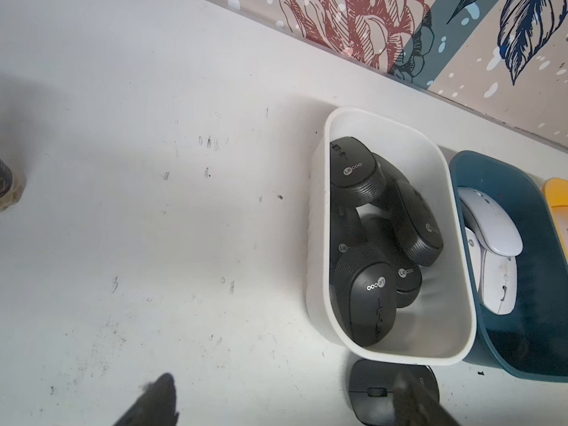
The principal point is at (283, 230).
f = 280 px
Query: Determine where the black mouse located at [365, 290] lies with respect to the gripper's fingertips, reporting x, y, z in millimeters with camera axes x right, y down, z forward.
Result: (74, 2, 151)
